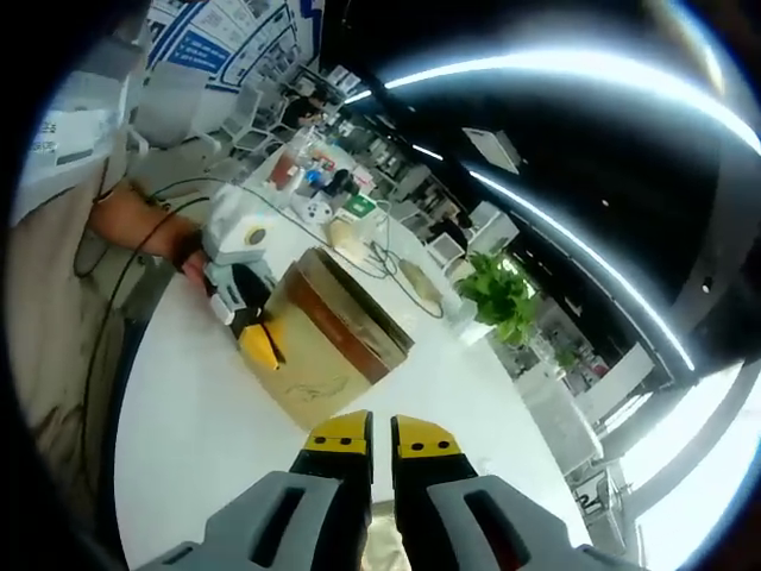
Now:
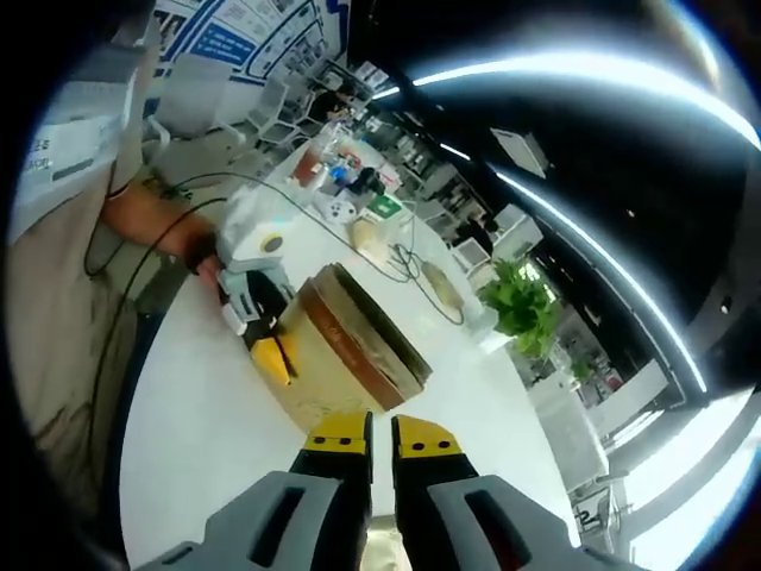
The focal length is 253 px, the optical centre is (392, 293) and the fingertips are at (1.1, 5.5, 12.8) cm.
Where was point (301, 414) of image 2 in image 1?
[289, 400]
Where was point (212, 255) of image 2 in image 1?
[198, 250]
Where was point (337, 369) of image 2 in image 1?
[323, 349]
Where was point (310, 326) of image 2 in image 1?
[296, 309]
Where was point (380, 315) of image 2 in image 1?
[363, 294]
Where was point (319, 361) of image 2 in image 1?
[305, 343]
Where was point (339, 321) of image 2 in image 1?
[324, 300]
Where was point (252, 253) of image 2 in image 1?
[237, 246]
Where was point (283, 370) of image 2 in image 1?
[271, 355]
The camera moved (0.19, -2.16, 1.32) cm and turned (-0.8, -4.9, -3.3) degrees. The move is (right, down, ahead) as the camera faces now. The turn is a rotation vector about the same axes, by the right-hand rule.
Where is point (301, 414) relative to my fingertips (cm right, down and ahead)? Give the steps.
In image 1: (289, 400)
Lens distortion: too large to triangulate
Estimated depth ~ 23.7 cm
Right of the camera ~ -9.8 cm
Down from the camera ~ 13.0 cm
Offset = (right, down, depth) - fingertips = (-9.8, 13.0, 23.7) - (1.1, 5.5, 12.8) = (-10.9, 7.5, 10.9) cm
Is that point where the fingertips would close? no
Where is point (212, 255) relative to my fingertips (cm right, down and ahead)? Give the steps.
In image 1: (198, 250)
Lens distortion: too large to triangulate
Estimated depth ~ 23.0 cm
Right of the camera ~ -20.4 cm
Down from the camera ~ -4.4 cm
Offset = (right, down, depth) - fingertips = (-20.4, -4.4, 23.0) - (1.1, 5.5, 12.8) = (-21.5, -9.9, 10.2) cm
Is that point where the fingertips would close? no
